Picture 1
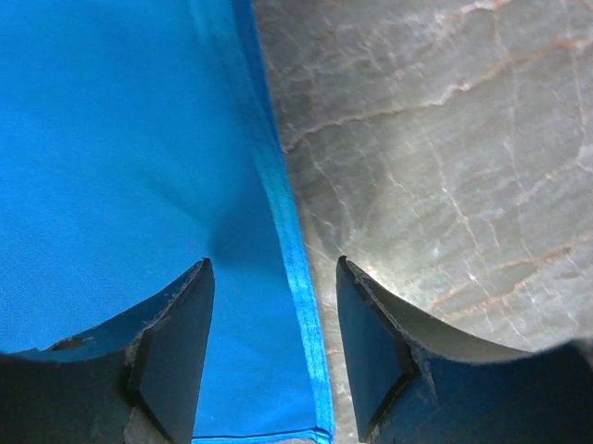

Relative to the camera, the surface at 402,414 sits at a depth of 7.1 centimetres.
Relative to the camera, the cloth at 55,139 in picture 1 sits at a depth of 12.7 centimetres.
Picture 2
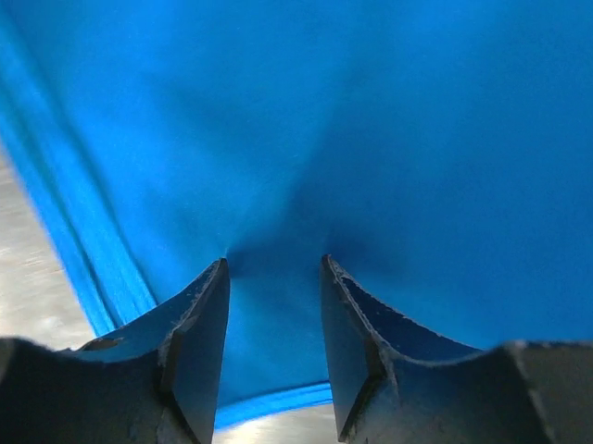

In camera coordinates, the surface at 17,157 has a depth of 14.2 centimetres.
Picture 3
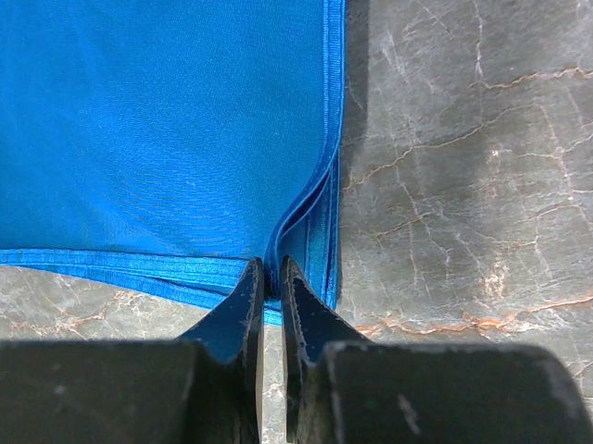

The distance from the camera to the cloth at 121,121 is 17.7 centimetres.
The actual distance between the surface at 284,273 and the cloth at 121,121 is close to 11.1 centimetres.
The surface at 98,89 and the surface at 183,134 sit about 4.7 centimetres from each other.
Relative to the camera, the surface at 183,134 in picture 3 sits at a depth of 16.9 centimetres.
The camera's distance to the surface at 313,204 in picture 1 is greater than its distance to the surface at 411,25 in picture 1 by 3.0 centimetres.
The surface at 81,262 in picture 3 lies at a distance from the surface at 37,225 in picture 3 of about 3.5 centimetres.
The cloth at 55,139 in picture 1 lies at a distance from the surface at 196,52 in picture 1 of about 5.6 centimetres.
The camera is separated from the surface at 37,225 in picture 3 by 21.9 centimetres.
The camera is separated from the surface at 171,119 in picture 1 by 12.6 centimetres.
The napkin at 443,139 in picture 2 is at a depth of 13.3 centimetres.
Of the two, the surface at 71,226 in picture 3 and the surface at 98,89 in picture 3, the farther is the surface at 71,226 in picture 3.
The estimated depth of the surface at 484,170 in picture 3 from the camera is 13.4 centimetres.
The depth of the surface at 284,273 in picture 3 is 12.5 centimetres.
